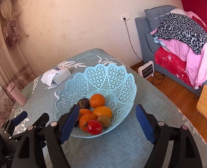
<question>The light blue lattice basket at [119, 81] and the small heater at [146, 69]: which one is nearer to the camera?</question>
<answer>the light blue lattice basket</answer>
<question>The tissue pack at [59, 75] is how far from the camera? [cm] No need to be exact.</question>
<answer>roughly 40 cm</answer>
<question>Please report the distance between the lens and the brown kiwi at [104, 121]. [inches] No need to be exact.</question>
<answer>roughly 6 in</answer>
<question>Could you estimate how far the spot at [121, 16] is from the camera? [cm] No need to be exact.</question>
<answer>roughly 105 cm</answer>
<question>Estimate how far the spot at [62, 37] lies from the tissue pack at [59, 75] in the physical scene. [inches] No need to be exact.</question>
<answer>roughly 33 in</answer>
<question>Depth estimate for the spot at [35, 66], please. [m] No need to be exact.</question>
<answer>roughly 0.96 m</answer>
